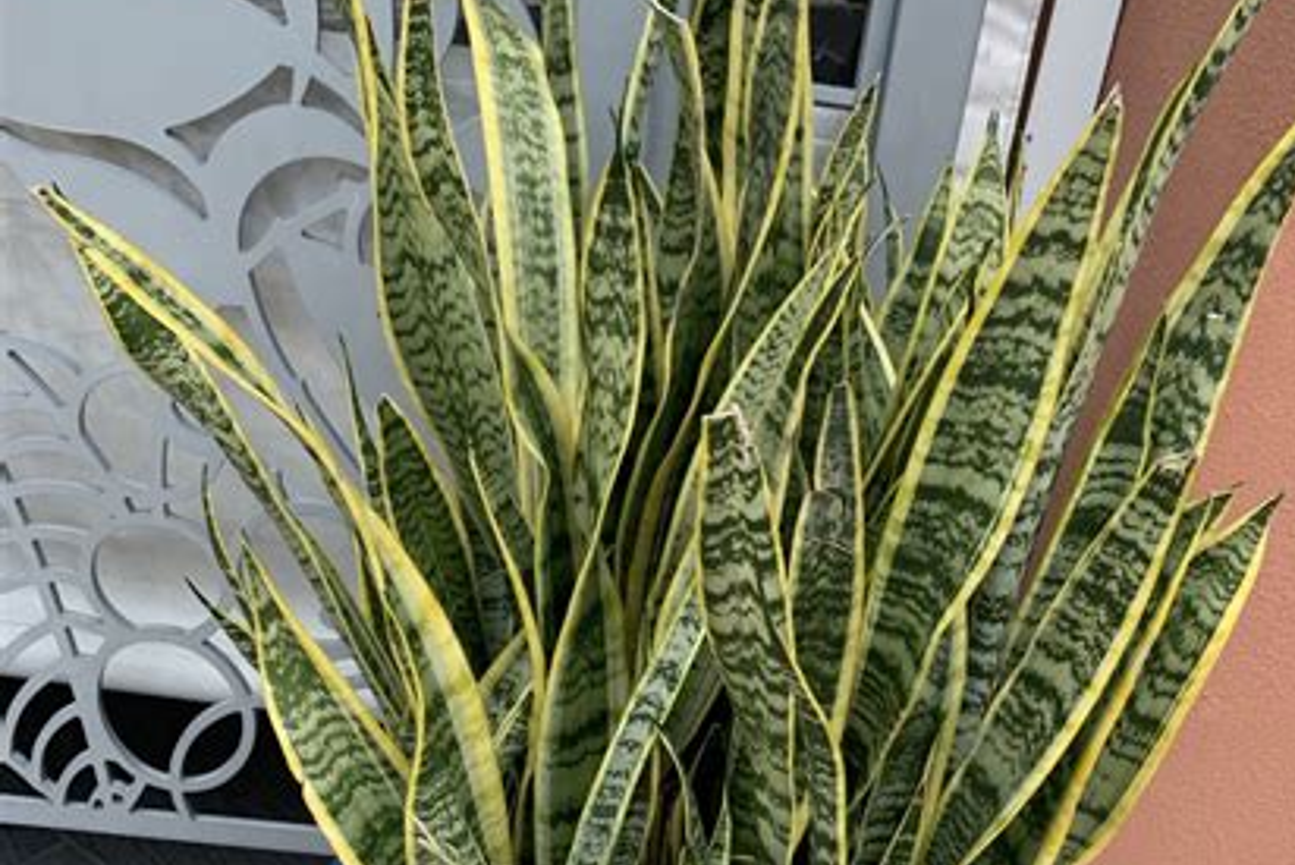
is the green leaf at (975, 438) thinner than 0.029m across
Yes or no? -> no
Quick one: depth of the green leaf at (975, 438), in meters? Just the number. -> 1.4
